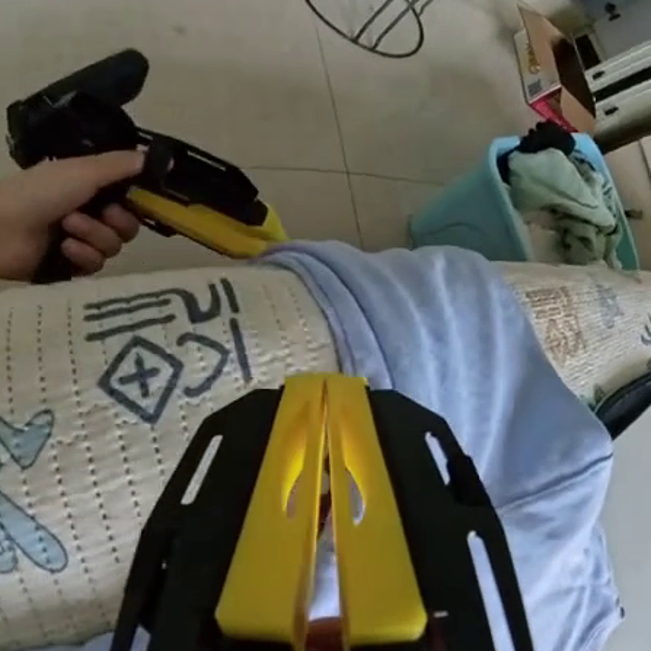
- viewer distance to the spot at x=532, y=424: 0.283 m
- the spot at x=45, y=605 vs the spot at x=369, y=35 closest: the spot at x=45, y=605
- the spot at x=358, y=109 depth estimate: 1.003 m
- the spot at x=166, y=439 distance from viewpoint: 0.173 m
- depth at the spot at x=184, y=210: 0.254 m
